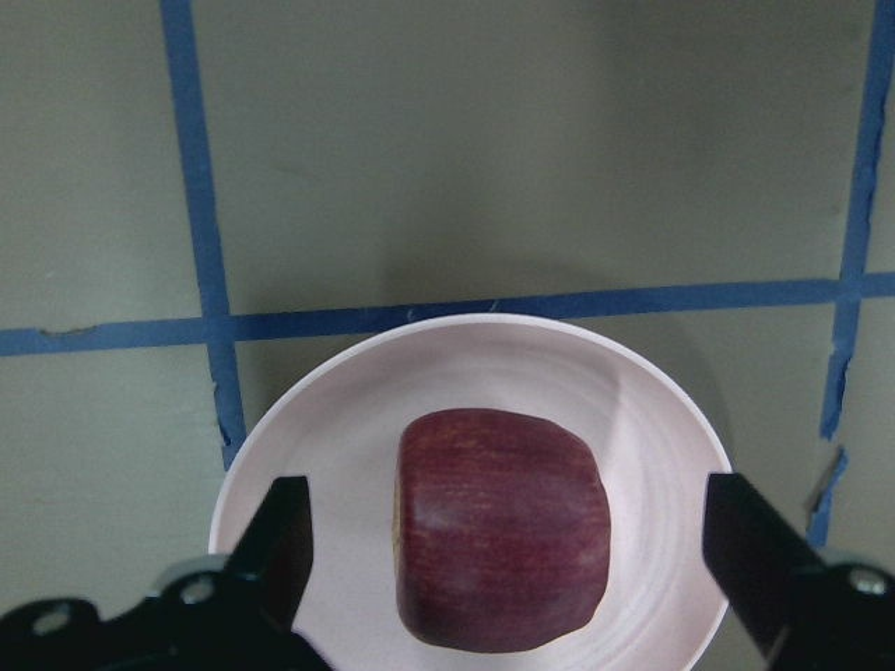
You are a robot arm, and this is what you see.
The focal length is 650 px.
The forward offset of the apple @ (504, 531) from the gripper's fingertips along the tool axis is 2.0 centimeters.
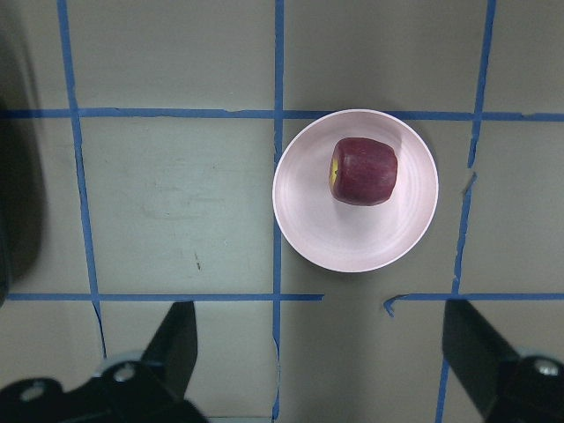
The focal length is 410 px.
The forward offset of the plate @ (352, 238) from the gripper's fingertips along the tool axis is 36.2 centimeters.
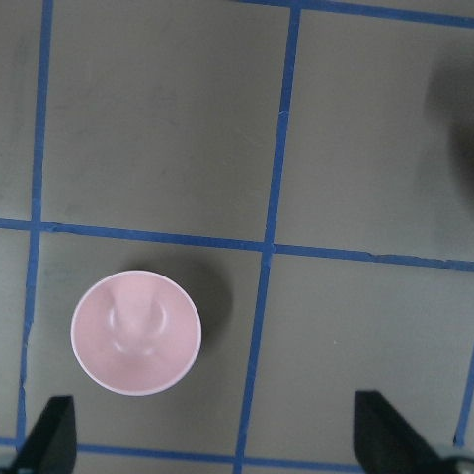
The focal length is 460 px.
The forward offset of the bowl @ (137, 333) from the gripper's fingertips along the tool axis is 30.7 centimeters.
